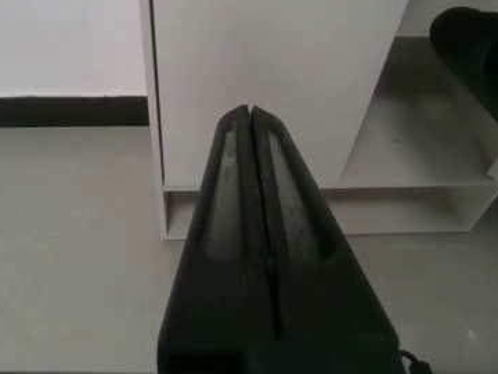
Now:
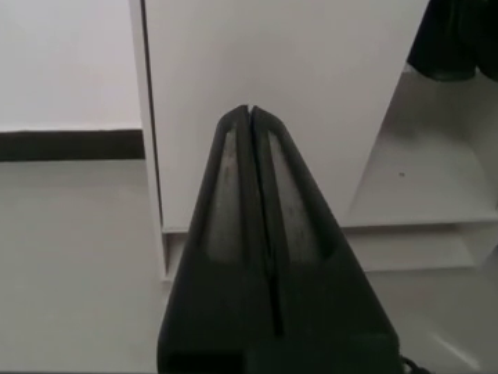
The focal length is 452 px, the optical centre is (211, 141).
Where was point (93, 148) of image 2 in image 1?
[96, 115]
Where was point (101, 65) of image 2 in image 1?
[105, 32]
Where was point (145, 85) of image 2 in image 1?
[151, 41]
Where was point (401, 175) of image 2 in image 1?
[395, 141]
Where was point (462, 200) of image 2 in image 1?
[453, 165]
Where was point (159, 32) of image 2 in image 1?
out of view
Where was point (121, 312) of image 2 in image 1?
[124, 269]
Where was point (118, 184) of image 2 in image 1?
[121, 150]
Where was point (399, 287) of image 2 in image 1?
[390, 249]
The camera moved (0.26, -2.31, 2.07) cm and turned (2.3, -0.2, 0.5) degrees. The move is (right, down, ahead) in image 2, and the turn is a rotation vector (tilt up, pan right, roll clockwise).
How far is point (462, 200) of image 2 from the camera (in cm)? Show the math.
Match in image 1: (453, 165)
Lens distortion: small
With the camera's turn undone = (453, 165) rotated by (-2.3, 0.2, -0.5) degrees = (456, 181)
Disparity in y = 181 - 200 = -19 px
Pixels from centre = 181 - 141 = 40 px
Depth = (focal length * move down - pixels from centre * move ahead) / disparity = (452 * (-2.31) - 40 * 2.07) / (-19) = (-1044.12 - 82.8) / (-19) = -1126.92 / (-19) = 59.3 cm
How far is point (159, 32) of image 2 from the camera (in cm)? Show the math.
Match in image 1: out of view, so can't triangulate
Depth by eye ~ 33.7 cm
